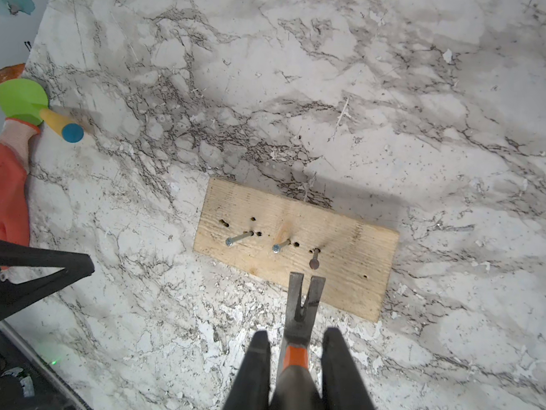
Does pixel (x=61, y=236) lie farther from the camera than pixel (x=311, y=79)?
Yes.
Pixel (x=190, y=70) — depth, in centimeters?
Roughly 36.5 centimetres.
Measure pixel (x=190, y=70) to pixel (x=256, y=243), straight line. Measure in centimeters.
Roughly 23.3 centimetres.
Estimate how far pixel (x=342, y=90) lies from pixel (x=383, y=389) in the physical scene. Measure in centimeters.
Roughly 29.2 centimetres.
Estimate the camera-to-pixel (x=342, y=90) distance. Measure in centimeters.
Roughly 29.9 centimetres.
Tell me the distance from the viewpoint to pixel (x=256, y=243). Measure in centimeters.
Roughly 29.1 centimetres.
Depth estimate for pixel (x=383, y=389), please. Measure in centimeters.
Roughly 28.7 centimetres.
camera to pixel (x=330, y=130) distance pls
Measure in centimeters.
Roughly 30.3 centimetres.
